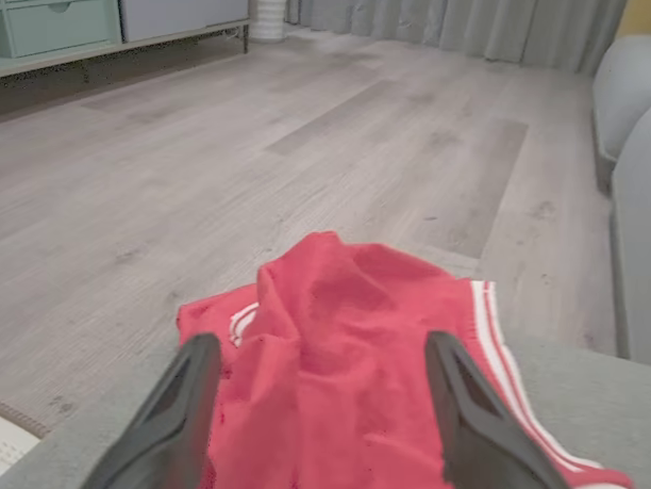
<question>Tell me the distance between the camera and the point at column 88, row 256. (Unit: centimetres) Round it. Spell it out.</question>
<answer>one hundred seven centimetres</answer>
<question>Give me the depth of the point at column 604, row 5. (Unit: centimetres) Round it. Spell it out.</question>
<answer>three hundred seventeen centimetres</answer>
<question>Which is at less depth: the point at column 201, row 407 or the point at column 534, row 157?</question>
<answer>the point at column 201, row 407</answer>
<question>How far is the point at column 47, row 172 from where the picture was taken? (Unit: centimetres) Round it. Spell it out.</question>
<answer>one hundred forty-one centimetres</answer>
